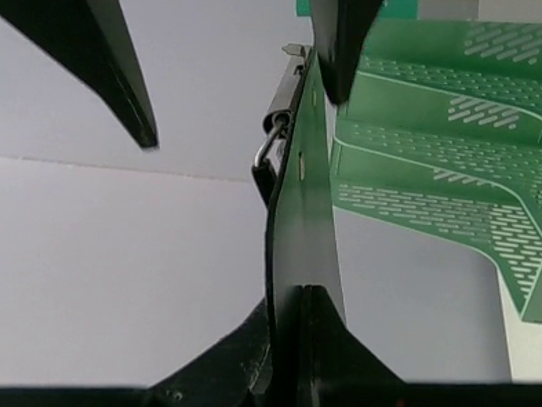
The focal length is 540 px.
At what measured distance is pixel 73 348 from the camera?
71.8 cm

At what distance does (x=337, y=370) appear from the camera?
0.273 ft

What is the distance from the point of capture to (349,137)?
0.62 m

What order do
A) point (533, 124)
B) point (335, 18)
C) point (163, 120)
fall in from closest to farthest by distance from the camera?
point (335, 18), point (533, 124), point (163, 120)

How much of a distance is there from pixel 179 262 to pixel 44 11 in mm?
685

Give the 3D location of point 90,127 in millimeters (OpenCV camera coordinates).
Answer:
(-269, -113, 842)

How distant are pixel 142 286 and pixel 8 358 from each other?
0.19 meters

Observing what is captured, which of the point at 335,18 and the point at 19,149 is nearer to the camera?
the point at 335,18

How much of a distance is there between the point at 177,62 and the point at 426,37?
1.061ft

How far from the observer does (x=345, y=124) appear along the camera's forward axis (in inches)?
25.53

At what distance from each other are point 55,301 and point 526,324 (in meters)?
0.63

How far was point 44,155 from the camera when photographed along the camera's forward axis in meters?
0.91

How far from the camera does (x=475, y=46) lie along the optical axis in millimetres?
595

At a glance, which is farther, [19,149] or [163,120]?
[19,149]

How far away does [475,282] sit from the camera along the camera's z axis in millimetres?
790

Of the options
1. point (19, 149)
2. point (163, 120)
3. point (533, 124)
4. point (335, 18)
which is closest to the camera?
point (335, 18)

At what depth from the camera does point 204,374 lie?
8.3 centimetres

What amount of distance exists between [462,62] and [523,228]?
205 millimetres

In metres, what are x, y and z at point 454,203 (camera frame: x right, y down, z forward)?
(0.229, 0.000, 0.655)

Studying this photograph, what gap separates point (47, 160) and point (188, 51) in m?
0.35

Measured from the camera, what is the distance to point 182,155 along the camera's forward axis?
2.829ft

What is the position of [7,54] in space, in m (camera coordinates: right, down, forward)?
(-0.348, -0.197, 0.757)

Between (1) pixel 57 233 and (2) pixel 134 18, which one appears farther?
(1) pixel 57 233
